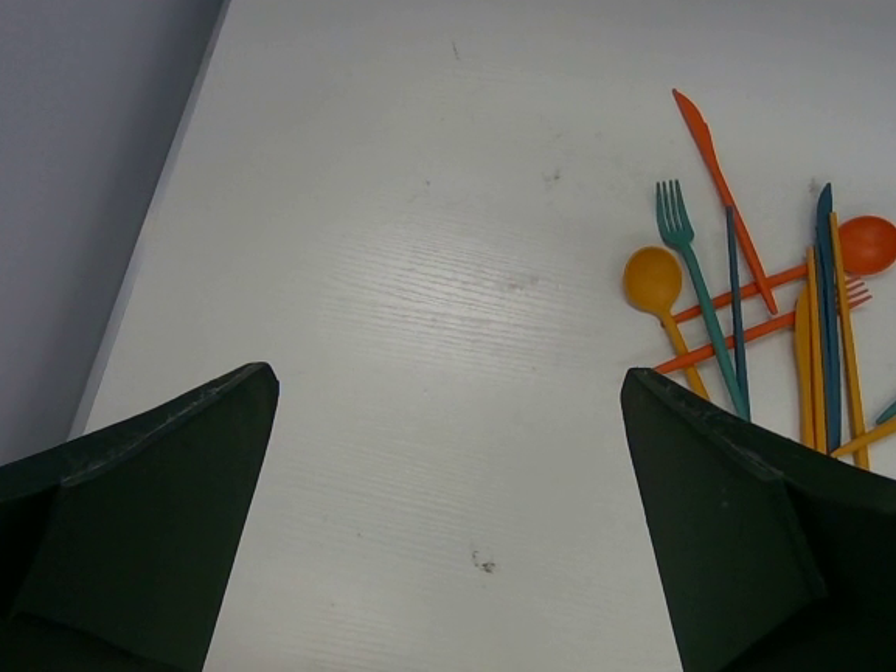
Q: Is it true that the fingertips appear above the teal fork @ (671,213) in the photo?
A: no
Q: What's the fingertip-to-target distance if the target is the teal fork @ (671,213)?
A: 33.9 cm
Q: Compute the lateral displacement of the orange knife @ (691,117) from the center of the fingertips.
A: 17.3 cm right
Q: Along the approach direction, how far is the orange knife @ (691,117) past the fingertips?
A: 32.6 cm
